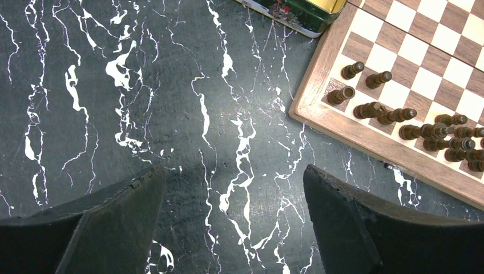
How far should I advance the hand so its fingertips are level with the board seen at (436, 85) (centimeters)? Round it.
I'd say 15 centimeters.
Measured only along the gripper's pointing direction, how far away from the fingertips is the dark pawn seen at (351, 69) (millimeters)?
141 millimeters or so.
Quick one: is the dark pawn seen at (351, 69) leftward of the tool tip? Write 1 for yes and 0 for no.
0
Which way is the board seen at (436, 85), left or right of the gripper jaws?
Pretty sure it's right.
